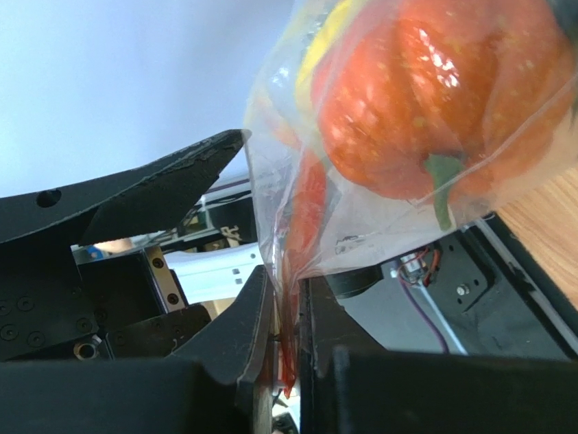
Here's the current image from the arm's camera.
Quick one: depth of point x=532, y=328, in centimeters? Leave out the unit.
37.1
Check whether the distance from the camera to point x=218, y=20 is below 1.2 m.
yes
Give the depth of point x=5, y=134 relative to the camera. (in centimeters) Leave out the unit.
55.6
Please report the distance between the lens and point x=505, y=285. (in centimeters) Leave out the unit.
38.4
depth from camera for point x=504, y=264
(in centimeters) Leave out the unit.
38.4
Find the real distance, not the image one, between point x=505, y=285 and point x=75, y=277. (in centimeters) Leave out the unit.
34.4
